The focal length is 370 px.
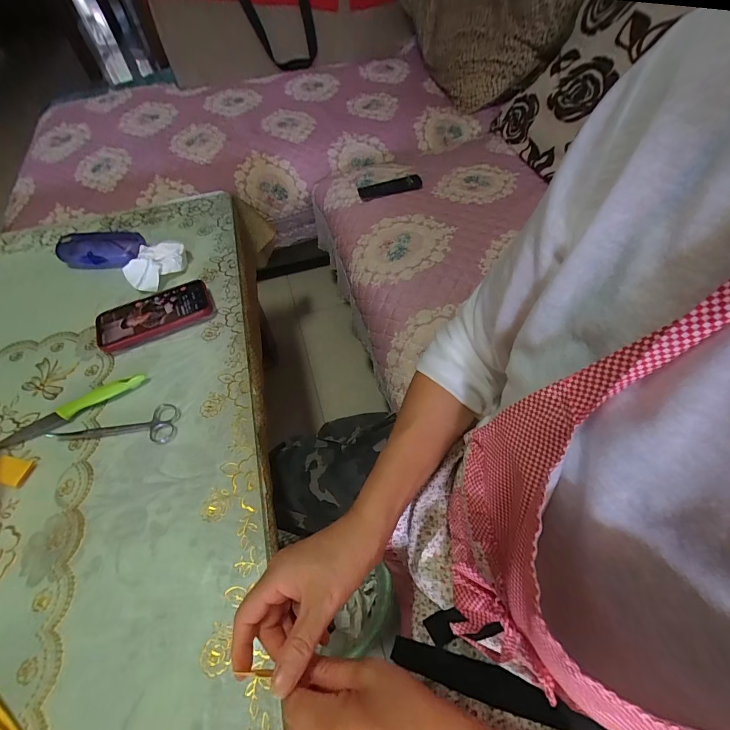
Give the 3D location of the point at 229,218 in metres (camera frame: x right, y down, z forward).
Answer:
(-0.265, -0.286, 0.720)

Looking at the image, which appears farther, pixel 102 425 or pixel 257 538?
pixel 102 425

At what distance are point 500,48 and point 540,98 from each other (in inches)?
17.85

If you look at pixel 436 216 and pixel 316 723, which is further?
pixel 436 216

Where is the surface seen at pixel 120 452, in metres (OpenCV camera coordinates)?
(-0.300, 0.108, 0.455)

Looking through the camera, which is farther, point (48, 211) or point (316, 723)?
point (48, 211)

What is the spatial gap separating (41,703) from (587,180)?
577 mm

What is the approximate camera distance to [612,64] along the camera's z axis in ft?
2.823

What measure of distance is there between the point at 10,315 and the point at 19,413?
0.216 metres

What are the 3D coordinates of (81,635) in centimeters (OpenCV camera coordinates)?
(-26.8, 25.6, 35.0)

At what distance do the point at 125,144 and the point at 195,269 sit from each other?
0.785 meters

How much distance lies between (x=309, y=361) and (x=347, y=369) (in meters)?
0.137

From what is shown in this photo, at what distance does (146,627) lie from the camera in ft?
1.152

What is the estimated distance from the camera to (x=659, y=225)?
0.173 metres

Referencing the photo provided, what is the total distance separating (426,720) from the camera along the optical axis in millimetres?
215

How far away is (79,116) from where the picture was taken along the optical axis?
48.37 inches

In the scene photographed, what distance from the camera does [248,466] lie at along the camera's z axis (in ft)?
1.436

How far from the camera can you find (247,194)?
1.057 metres

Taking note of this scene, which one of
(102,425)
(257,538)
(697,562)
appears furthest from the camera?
(102,425)

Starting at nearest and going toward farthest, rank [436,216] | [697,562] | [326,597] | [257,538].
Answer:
[697,562], [326,597], [257,538], [436,216]

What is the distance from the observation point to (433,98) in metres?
1.279

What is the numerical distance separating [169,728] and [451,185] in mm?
1052

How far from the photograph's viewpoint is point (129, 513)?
411 millimetres
